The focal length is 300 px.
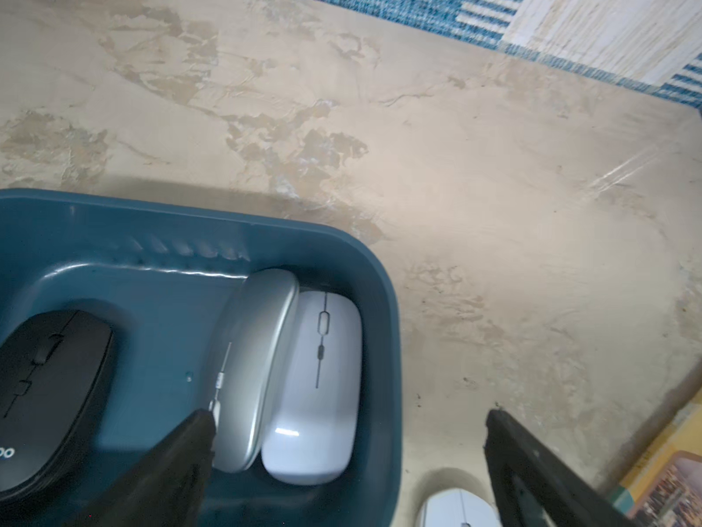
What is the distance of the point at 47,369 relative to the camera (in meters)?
0.162

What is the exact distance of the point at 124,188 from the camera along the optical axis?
0.760 feet

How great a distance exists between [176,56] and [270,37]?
9.5 centimetres

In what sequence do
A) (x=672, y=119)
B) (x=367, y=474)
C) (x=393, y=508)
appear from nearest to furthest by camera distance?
(x=393, y=508), (x=367, y=474), (x=672, y=119)

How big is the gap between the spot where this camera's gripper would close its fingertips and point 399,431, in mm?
66

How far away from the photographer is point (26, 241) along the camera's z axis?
0.580 ft

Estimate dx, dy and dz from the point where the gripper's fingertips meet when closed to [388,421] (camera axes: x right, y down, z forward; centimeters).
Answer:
(1.9, 2.7, 6.0)

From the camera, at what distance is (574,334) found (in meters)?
0.263

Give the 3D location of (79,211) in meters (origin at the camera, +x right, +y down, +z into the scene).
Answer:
(-0.153, -0.027, 0.166)

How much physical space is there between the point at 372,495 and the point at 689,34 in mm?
610

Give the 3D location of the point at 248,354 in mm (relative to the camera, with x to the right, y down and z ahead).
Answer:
(-59, 48, 169)

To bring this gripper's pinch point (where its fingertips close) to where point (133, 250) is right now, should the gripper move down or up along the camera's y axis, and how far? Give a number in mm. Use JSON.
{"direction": "up", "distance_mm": 58}

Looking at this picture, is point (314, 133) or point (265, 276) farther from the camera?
point (314, 133)

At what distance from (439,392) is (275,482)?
4.96 inches

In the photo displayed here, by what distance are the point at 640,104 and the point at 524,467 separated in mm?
536

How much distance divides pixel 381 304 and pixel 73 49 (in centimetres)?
34.5

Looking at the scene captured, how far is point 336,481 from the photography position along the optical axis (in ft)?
0.615

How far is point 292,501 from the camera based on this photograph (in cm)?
18.2

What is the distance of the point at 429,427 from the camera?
0.216 meters

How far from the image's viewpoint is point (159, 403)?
0.188 m

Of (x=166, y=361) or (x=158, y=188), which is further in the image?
(x=158, y=188)

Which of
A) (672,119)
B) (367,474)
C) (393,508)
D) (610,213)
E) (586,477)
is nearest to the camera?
(393,508)

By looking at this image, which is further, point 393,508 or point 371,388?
point 371,388

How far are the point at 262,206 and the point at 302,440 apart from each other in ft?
0.542

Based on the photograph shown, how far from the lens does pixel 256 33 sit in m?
0.311

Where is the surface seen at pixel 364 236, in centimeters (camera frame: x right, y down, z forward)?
(1.1, -2.2, 25.6)

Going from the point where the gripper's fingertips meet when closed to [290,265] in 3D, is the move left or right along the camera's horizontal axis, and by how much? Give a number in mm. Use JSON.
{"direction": "left", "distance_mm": 43}
